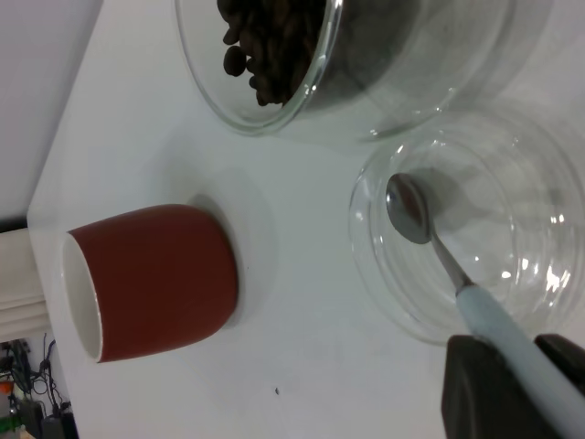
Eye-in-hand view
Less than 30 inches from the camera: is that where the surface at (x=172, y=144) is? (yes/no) Yes
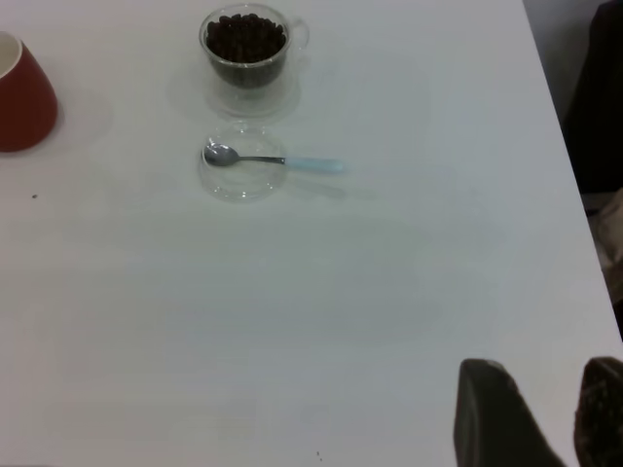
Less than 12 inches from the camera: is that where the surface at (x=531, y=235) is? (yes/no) No
